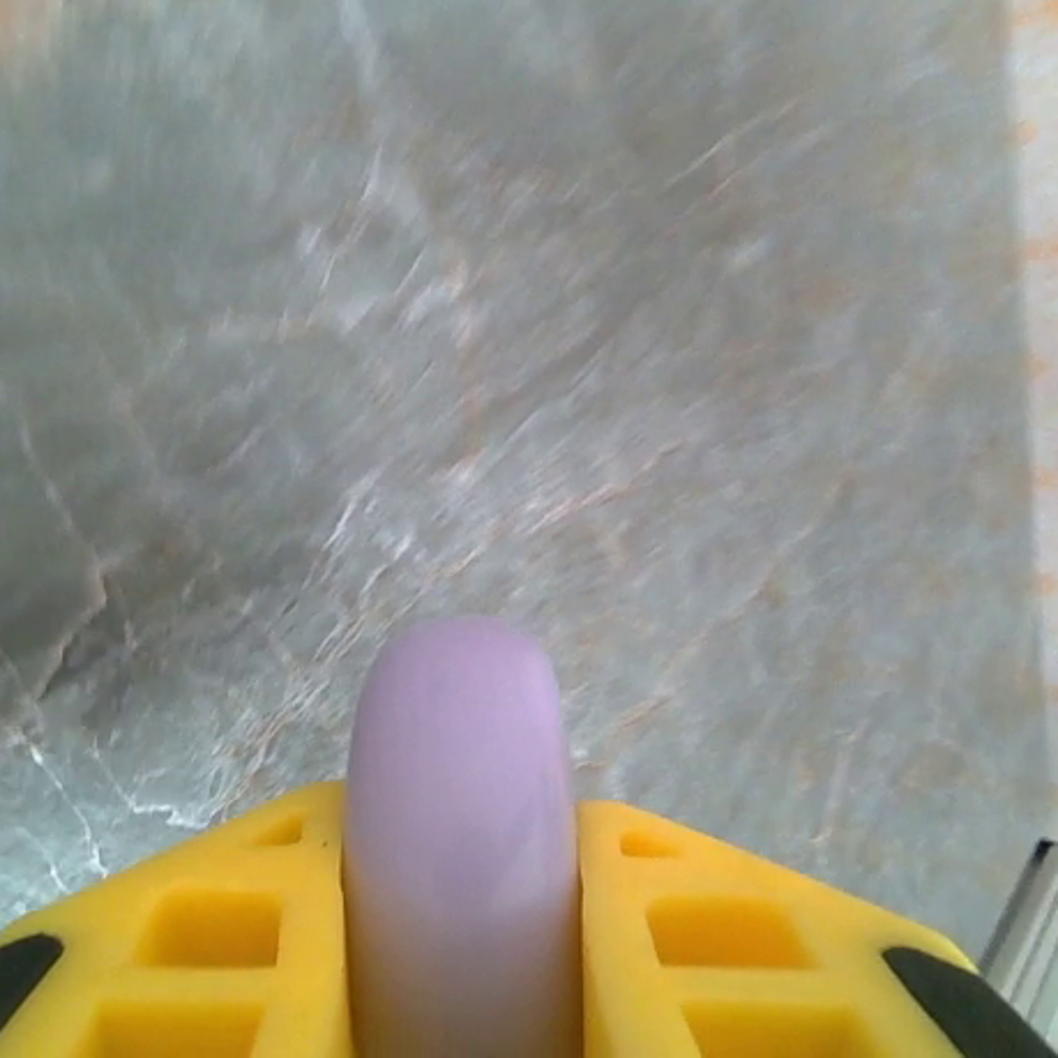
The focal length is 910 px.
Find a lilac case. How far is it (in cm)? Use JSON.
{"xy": [457, 805], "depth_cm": 7.0}
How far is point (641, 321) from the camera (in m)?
0.223
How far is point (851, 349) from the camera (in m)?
0.324
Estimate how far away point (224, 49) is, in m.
0.138
